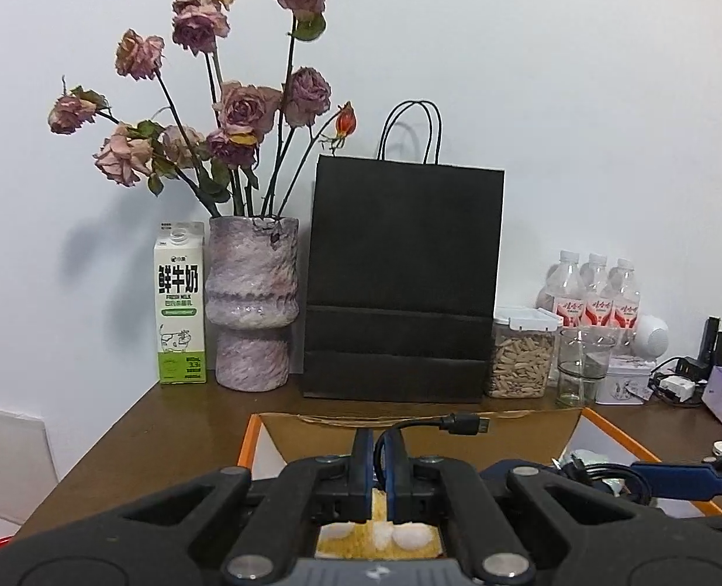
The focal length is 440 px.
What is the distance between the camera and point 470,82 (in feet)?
2.103

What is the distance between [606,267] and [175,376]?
2.407ft

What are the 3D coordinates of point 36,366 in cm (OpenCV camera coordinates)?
(-65.6, 12.9, 69.2)

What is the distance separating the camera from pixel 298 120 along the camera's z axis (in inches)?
19.13

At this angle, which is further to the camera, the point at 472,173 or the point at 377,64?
the point at 377,64

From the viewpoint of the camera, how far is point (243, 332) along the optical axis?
1.904ft

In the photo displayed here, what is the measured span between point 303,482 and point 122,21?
862mm

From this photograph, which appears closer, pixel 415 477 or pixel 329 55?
pixel 415 477

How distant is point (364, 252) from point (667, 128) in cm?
65.4

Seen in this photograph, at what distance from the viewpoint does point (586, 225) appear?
682mm

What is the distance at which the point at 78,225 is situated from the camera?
2.161 feet

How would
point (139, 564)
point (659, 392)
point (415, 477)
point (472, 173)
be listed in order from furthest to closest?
point (659, 392), point (472, 173), point (415, 477), point (139, 564)

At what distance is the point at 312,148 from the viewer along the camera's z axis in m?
0.642

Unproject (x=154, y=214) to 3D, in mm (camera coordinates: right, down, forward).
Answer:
(-343, -135, 662)

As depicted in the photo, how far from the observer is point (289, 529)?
6.5 cm

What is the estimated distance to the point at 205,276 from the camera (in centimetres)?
59.9

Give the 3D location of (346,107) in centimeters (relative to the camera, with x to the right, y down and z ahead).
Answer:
(-1.7, -20.5, 45.2)

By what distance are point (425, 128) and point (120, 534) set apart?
26.87 inches

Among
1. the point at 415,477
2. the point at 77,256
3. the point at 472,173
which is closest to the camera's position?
the point at 415,477

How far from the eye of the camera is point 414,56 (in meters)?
0.633

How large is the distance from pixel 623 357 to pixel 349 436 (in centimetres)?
52.3

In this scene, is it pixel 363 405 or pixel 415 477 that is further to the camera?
pixel 363 405

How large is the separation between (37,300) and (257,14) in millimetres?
653
